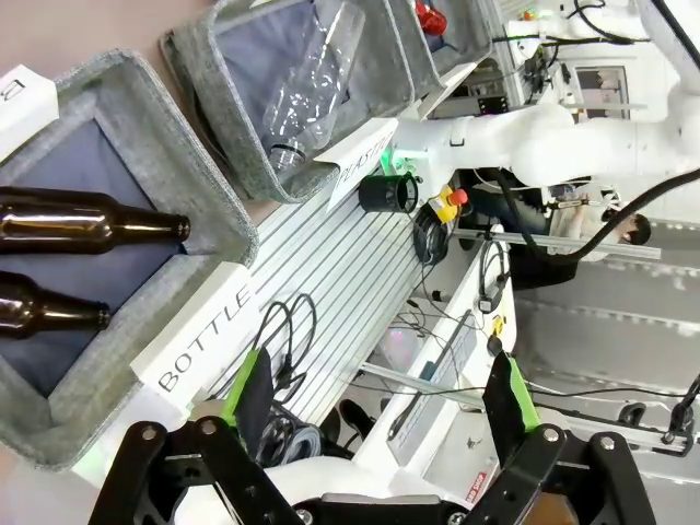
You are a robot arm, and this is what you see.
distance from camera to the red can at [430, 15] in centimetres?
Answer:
64.3 cm.
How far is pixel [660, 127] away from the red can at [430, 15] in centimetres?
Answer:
48.1 cm.
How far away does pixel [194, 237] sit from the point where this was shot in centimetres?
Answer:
37.7 cm.
